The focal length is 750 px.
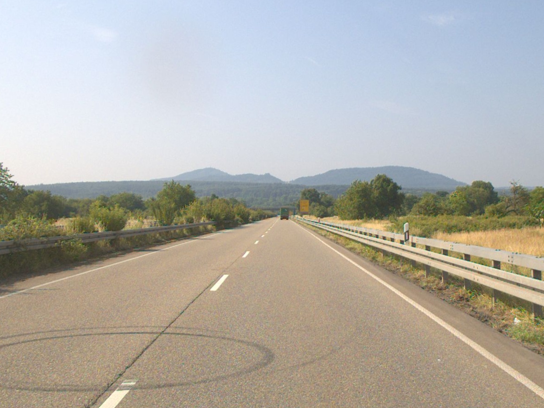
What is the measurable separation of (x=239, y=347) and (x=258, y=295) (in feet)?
18.1

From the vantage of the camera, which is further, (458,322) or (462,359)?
(458,322)

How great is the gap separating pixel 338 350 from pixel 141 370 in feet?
7.70

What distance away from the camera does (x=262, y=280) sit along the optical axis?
17321 millimetres

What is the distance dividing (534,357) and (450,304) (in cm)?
500

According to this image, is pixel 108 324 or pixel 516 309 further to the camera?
pixel 516 309

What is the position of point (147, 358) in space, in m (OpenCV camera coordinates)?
(-1.32, 1.57, 7.98)

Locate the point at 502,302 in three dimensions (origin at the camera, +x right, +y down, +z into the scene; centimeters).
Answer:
(379, 154, 1211)

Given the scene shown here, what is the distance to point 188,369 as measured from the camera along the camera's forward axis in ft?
24.5

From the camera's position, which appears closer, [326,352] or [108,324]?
[326,352]

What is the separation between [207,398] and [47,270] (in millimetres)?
15812

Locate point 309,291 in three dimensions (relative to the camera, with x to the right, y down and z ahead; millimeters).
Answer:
(753, 1653, 14781)

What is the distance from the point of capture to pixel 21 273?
1932cm

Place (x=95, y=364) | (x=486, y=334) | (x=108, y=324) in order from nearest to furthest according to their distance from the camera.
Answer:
(x=95, y=364), (x=486, y=334), (x=108, y=324)

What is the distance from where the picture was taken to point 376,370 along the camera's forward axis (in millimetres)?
7430

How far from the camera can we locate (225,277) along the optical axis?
17.8 m

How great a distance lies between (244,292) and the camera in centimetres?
1467

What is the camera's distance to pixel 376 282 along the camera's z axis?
1686cm

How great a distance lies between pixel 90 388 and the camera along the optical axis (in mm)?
6600

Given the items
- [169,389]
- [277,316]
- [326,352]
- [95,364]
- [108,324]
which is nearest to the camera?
[169,389]

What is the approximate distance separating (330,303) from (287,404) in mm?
6805

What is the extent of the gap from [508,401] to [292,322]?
4700mm

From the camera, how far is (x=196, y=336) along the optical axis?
30.6 ft
